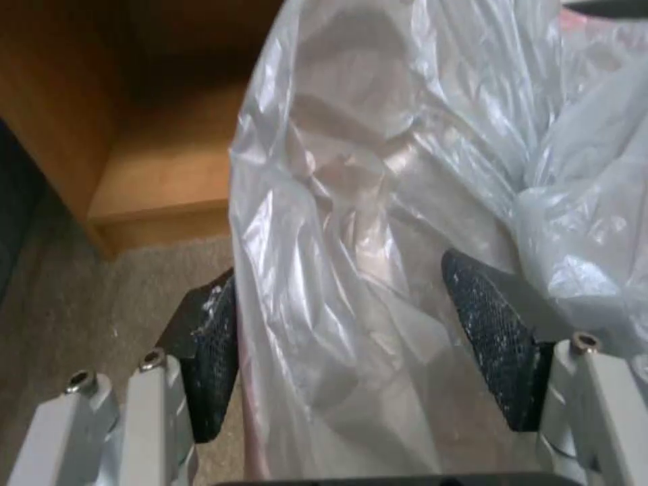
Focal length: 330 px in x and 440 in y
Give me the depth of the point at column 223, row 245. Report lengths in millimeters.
471

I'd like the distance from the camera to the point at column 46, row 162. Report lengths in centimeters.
36.8

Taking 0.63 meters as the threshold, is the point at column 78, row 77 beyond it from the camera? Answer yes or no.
no

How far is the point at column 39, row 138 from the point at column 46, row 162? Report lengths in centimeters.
2.0

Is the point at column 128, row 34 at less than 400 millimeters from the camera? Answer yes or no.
no

